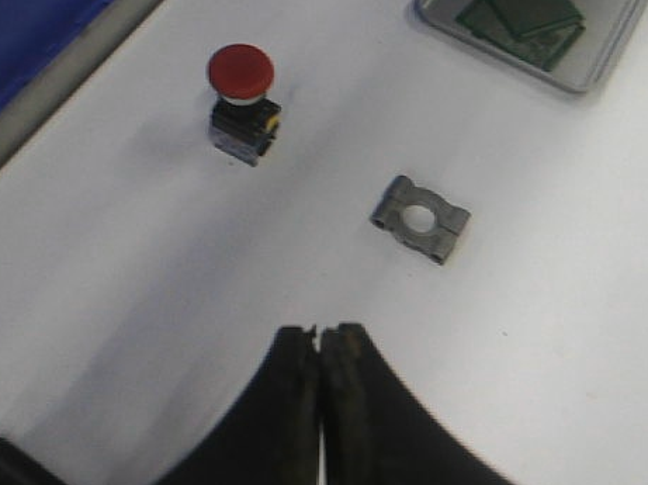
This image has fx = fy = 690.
Edge to edge, how wide is the grey clamp block at (422, 220)?
=> 5.3 cm, roughly.
What's the as-the-crow-flies distance from the grey clamp block at (422, 220) to the red push-button at (242, 92)?
=> About 14.1 cm, straight-line.
At what distance from the camera does the grey clamp block at (422, 220) appear?
=> About 44.1 cm.
